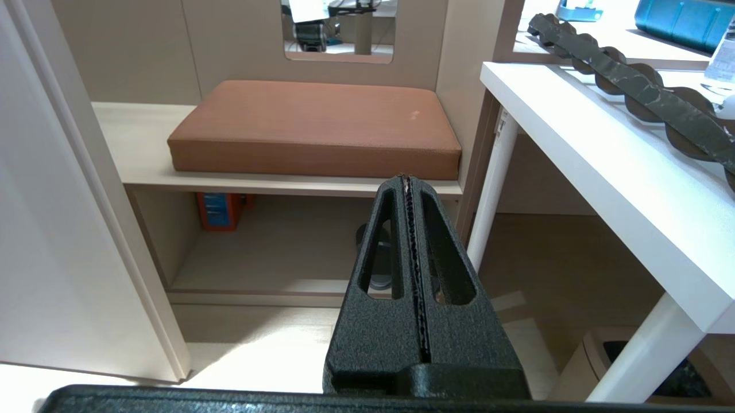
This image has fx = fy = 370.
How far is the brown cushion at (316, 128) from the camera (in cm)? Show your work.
Physical span ≈ 69.1 cm
Opposite edges: (179, 124), (454, 133)
Span in pixels = √((454 - 179)² + (133 - 124)²) = 275 px
Distance = focal length · physical span / span in pixels = 370 · 69.1 / 275 = 93.0 cm
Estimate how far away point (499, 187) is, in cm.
78.2
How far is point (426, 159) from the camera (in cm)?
90.3
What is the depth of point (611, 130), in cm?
45.9
